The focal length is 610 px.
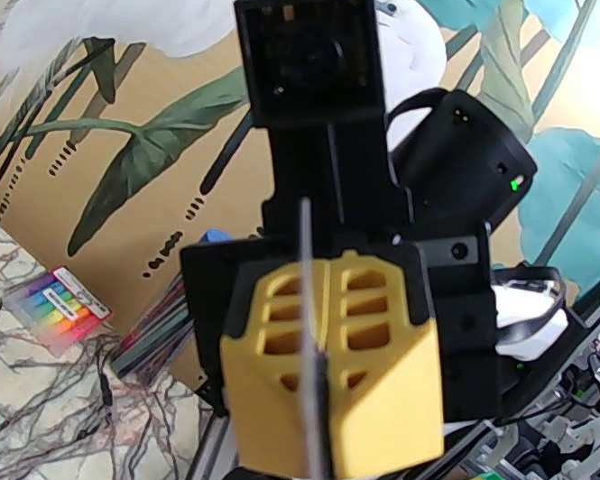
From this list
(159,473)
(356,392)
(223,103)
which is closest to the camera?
(356,392)

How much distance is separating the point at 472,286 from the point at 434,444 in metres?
0.079

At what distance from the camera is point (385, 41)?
27.46 inches

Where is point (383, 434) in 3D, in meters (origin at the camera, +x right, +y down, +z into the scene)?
(0.017, 0.040, 0.120)

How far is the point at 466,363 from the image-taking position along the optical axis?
19.1 centimetres

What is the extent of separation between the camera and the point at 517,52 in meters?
0.686

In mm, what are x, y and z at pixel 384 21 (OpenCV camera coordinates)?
(100, -265, 692)

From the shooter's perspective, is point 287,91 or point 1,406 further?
point 1,406

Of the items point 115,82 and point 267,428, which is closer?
point 267,428

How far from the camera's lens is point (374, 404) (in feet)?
0.390

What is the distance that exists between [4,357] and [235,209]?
33.9 centimetres

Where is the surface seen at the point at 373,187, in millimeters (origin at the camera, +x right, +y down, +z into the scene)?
(23, -17, 193)

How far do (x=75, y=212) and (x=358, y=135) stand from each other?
66.8 cm

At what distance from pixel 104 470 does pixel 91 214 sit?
359 millimetres

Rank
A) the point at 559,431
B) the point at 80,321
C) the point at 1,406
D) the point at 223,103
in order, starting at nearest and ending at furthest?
the point at 1,406 < the point at 80,321 < the point at 223,103 < the point at 559,431

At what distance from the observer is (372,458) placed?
117 millimetres

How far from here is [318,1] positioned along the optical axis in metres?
0.164

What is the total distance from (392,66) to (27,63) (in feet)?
1.583

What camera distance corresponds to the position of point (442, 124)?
9.94 inches

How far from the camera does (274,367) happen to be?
128 millimetres

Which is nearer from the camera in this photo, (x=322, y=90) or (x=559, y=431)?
(x=322, y=90)

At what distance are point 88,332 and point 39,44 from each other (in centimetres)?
38.7

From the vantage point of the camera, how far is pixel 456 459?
82.5 cm
